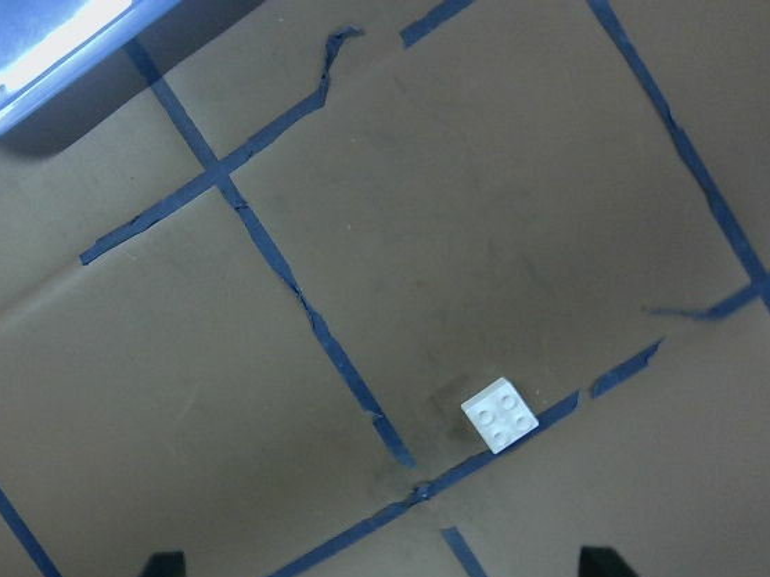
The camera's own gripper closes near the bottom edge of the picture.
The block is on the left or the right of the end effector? right
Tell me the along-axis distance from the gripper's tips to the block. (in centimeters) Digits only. 21.8
